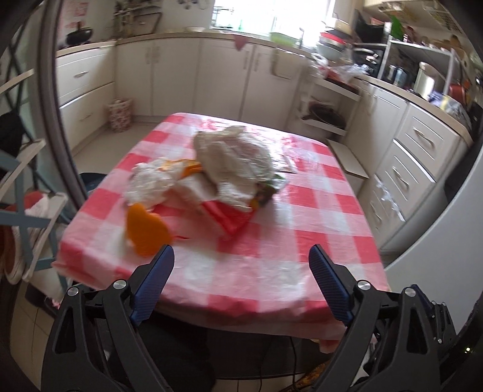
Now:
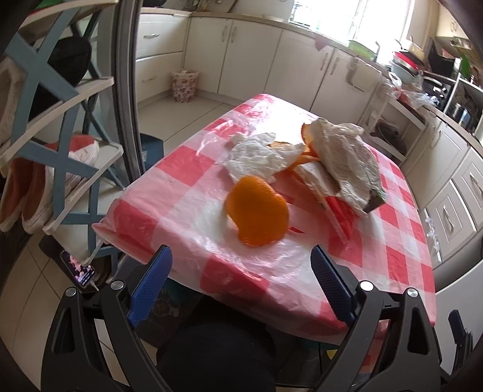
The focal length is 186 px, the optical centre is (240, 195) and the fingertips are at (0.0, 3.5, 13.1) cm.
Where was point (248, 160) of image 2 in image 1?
[141, 188]
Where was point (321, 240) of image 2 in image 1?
[209, 241]
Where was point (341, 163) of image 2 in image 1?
[222, 167]
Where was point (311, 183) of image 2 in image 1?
[186, 195]
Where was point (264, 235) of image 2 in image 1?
[152, 246]
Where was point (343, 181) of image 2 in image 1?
[223, 183]
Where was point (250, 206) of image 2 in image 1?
[136, 227]
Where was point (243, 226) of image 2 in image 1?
[138, 242]
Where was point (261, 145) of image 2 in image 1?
[152, 172]
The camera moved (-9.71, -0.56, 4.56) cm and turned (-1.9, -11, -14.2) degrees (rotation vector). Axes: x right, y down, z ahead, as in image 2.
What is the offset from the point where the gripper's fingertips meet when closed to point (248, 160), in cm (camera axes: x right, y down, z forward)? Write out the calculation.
Same point in image 1: (141, 188)
Lens distortion: too large to triangulate
Depth by eye: about 21.9 cm
Right of the camera: about 1.0 cm
Down from the camera: about -4.3 cm
From the fingertips = (right, down, depth) - fingertips = (1.0, -4.3, 21.9) - (0.0, 3.5, 13.1) = (1.0, -7.8, 8.8) cm
If I closed now, would that point be between the fingertips? no
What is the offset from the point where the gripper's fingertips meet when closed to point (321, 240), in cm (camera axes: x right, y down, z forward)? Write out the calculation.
Same point in image 1: (209, 241)
Lens distortion: too large to triangulate
Depth by eye: about 18.8 cm
Right of the camera: about 9.0 cm
Down from the camera: about 5.0 cm
From the fingertips = (right, down, depth) - fingertips = (9.0, 5.0, 18.8) - (0.0, 3.5, 13.1) = (9.0, 1.5, 5.7) cm
If I closed now, would that point be between the fingertips? no
